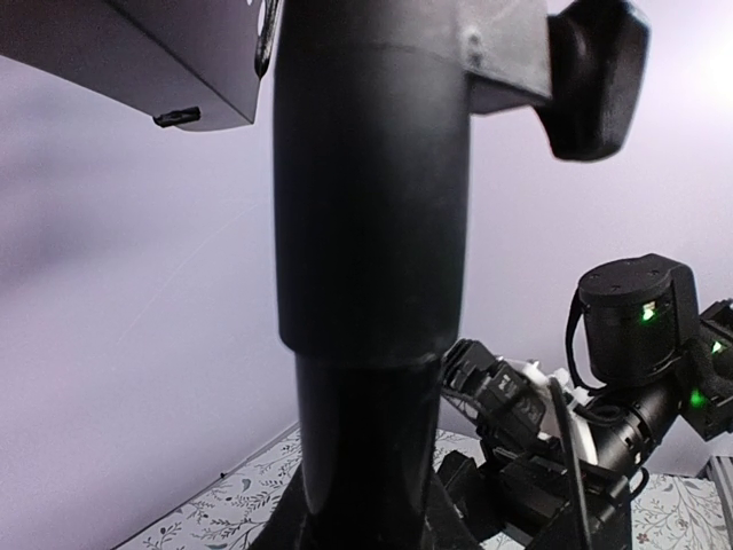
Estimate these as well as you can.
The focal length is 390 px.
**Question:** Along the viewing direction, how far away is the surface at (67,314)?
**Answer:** I'd estimate 12.1 inches.

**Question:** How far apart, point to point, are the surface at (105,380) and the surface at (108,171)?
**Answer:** Around 8.8 inches.

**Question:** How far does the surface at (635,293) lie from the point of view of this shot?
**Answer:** It's about 6.6 inches away.

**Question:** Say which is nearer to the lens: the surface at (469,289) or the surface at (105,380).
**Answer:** The surface at (105,380) is the nearer one.

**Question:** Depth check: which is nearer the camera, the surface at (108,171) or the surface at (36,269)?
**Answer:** The nearer one is the surface at (36,269).

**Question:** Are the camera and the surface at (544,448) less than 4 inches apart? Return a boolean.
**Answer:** False

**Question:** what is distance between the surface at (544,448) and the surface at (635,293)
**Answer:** approx 3.6 inches

